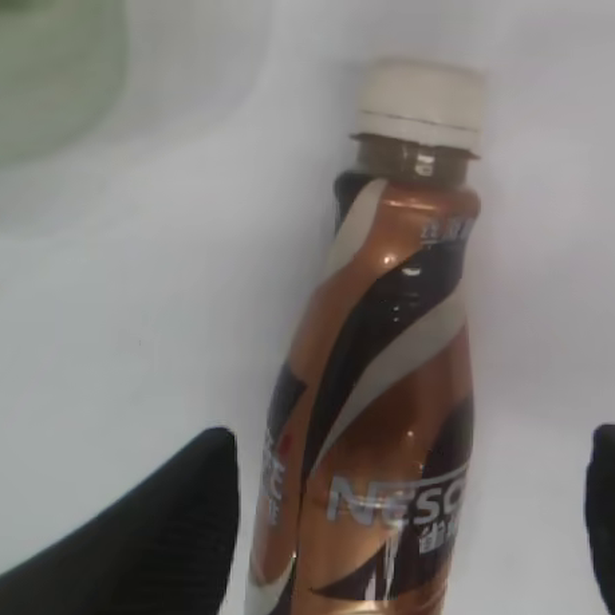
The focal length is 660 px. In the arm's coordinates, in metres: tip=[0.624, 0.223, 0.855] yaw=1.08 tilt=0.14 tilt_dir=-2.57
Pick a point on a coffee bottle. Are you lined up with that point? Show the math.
Coffee bottle: pixel (378, 389)
Spot straight below the gripper: (429, 382)
Offset right in the picture: about -0.012 m
Offset up in the picture: about -0.001 m
Picture right, in the arm's axes = (cos(yaw), sin(yaw)) = (cos(1.08), sin(1.08)) = (0.471, 0.882)
Picture up, in the arm's axes = (-sin(yaw), cos(yaw)) = (-0.882, 0.471)
Move = offset right * picture right + offset up * picture up = -0.012 * (0.471, 0.882) + (-0.001) * (-0.882, 0.471) = (-0.005, -0.011) m
New position = tip + move = (0.624, 0.223) + (-0.005, -0.011) = (0.619, 0.212) m
Distance to move = sqrt((-0.005)^2 + (-0.011)^2) = 0.012 m
Lined up (within 0.02 m)? 0.012 < 0.02, so yes
